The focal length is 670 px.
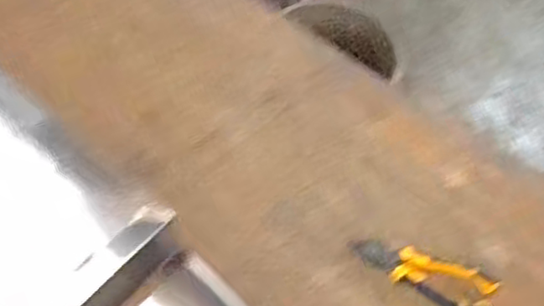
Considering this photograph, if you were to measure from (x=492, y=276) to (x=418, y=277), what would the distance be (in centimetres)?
7.7

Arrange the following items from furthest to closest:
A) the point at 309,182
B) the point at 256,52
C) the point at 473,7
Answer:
the point at 473,7
the point at 256,52
the point at 309,182

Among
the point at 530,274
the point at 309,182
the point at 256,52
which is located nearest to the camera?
the point at 530,274

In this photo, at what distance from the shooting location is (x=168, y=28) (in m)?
0.92

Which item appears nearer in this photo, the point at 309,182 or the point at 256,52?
the point at 309,182

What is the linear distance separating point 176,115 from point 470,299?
15.63 inches

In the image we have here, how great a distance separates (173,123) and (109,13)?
0.691 feet

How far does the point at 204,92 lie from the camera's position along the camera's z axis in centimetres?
83.8

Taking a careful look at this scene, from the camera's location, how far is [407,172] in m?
0.79

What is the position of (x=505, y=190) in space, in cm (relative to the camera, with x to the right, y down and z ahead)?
(26.9, 4.4, 76.9)

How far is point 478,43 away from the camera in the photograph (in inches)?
67.51

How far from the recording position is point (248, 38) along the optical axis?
0.90 m

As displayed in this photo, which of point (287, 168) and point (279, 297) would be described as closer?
point (279, 297)

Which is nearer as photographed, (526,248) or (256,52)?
(526,248)

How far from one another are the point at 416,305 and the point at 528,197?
0.635 ft

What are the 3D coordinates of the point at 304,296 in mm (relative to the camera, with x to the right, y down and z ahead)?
(34, 150, 710)

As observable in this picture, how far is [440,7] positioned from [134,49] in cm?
105.6

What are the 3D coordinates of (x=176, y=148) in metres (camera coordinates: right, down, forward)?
(-0.111, -0.005, 0.788)

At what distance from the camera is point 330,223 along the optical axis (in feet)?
2.49

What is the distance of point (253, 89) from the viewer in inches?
32.90

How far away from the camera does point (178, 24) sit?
36.58 inches

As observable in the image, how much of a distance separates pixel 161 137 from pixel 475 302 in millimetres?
397

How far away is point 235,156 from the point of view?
0.80 m
